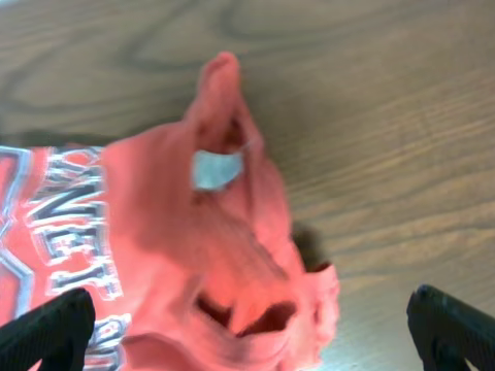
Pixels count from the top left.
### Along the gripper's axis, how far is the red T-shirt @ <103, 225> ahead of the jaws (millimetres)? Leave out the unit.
95

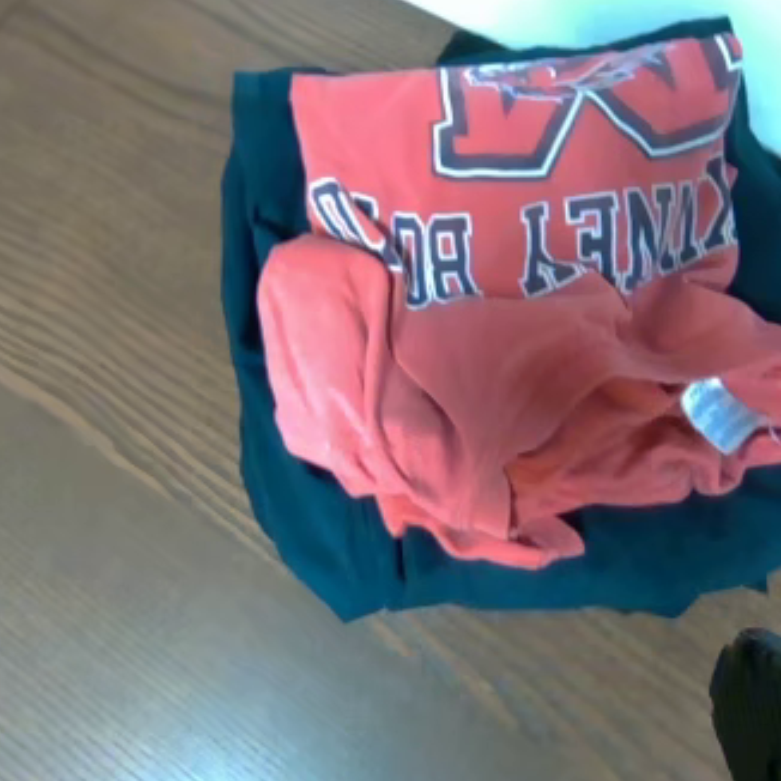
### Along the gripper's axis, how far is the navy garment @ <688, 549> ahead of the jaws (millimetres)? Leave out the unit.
189

